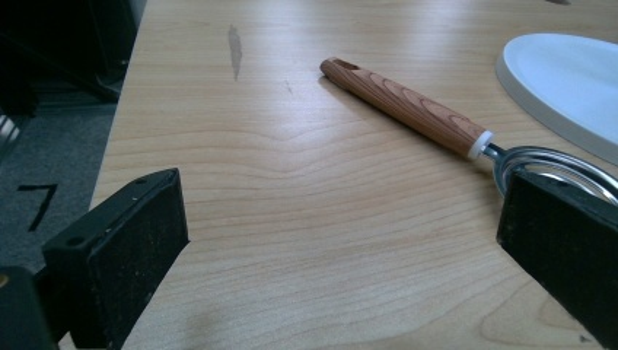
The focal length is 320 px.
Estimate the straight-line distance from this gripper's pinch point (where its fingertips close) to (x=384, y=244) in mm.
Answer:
42

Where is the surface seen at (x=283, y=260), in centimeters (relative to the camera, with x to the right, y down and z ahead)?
(-1.1, 3.5, 13.0)

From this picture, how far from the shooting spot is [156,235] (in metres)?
0.07

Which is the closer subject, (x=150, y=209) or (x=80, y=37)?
(x=150, y=209)

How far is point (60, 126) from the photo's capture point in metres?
1.10

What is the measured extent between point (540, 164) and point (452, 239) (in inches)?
2.98

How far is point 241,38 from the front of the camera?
0.855 ft

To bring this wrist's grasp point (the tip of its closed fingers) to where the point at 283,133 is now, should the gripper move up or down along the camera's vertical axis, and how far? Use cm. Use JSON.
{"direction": "up", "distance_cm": 3.2}

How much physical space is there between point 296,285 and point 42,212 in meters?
1.04

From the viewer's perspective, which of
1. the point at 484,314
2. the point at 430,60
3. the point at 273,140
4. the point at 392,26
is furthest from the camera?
the point at 392,26

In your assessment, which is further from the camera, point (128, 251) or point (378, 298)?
point (378, 298)

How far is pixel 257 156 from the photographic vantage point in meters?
0.17

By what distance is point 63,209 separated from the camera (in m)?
0.87

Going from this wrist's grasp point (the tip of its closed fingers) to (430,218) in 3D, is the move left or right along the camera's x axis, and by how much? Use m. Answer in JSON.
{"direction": "right", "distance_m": 0.049}

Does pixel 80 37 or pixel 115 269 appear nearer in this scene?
pixel 115 269

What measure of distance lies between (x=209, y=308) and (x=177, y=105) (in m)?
0.13

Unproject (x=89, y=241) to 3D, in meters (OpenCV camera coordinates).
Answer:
(-0.038, 0.012, 0.055)

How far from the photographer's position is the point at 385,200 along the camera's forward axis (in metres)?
0.16

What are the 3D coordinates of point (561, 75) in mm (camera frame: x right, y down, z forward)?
(207, -82, 258)

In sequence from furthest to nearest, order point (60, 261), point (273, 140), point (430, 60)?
1. point (430, 60)
2. point (273, 140)
3. point (60, 261)

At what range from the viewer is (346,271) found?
5.07 inches

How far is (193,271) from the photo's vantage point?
4.81 inches

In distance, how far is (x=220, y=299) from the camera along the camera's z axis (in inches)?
4.57

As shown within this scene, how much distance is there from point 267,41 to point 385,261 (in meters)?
0.21

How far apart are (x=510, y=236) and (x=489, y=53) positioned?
0.27 meters

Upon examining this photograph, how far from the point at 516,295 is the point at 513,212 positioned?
69 mm

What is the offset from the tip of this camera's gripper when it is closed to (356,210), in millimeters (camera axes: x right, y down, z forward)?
(13, 10, 38)
